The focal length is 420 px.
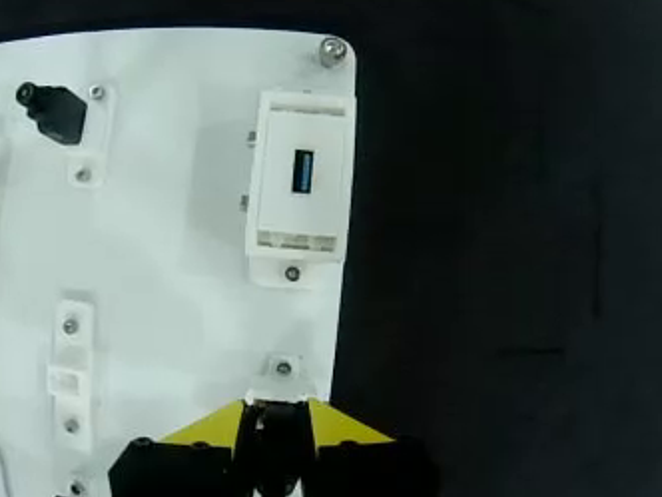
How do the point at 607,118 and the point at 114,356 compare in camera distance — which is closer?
the point at 114,356

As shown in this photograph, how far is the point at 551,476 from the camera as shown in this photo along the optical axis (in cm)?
15.5

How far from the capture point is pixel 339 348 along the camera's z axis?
0.15 meters

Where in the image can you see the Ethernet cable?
(262, 490)

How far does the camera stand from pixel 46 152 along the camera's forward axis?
0.426 feet

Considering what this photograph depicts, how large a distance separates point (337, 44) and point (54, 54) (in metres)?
0.11

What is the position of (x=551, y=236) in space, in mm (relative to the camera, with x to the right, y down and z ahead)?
(90, -5, 156)

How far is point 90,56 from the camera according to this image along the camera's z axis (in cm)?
13.3

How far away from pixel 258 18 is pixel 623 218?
0.591 ft

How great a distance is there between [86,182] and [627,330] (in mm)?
237

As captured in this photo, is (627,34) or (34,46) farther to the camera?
(627,34)

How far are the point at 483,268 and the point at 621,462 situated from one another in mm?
141

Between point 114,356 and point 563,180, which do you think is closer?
point 114,356

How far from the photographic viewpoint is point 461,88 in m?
0.15

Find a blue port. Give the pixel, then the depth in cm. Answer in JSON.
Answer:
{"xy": [302, 176], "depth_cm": 11.9}

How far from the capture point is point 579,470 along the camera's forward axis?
6.20 inches

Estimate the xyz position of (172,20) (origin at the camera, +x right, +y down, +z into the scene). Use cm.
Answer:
(-6.1, -9.2, 14.3)

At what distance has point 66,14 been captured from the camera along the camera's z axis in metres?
0.14

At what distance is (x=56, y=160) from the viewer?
0.13m
